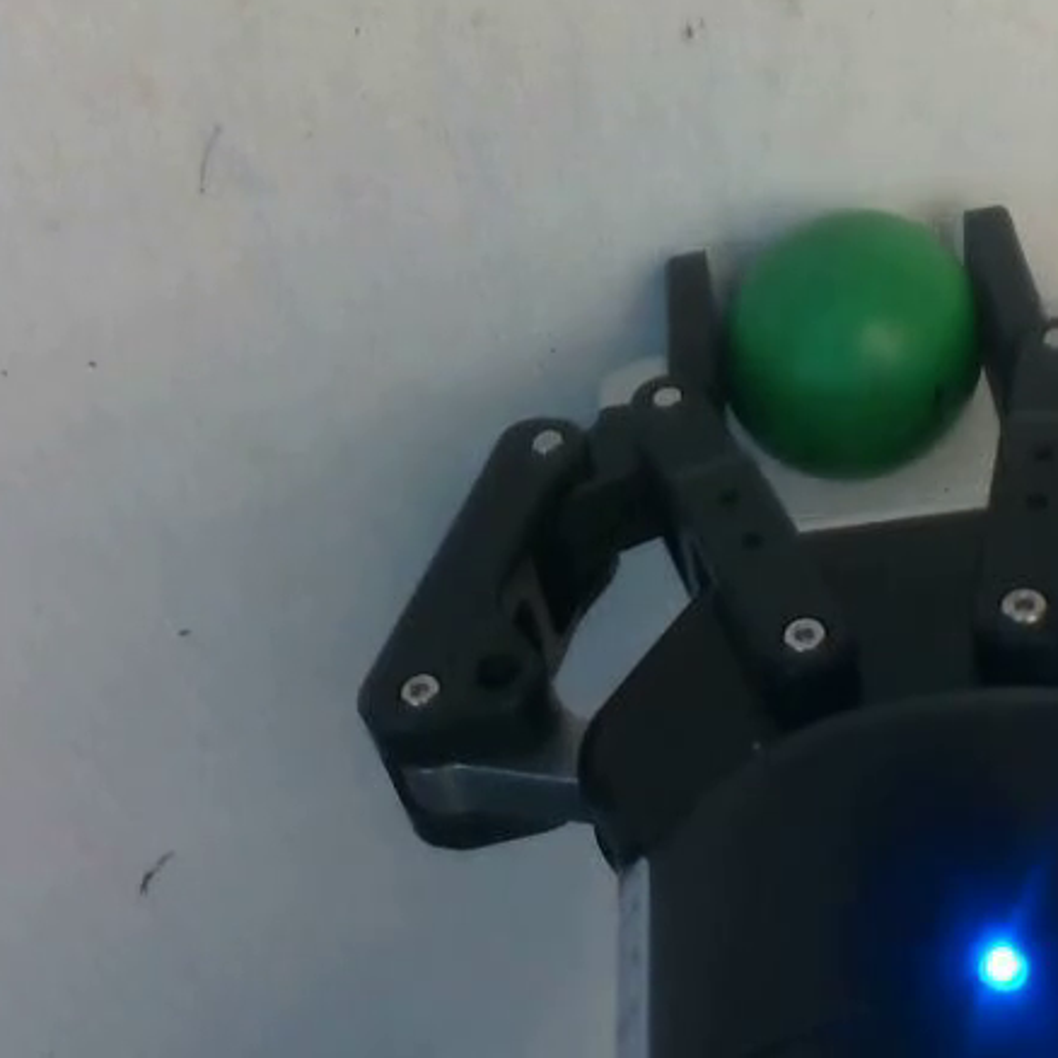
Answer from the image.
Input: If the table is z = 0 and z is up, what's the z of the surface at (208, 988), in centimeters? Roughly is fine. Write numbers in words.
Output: Zero centimetres.
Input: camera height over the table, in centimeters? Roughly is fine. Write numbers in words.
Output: Twenty-four centimetres.
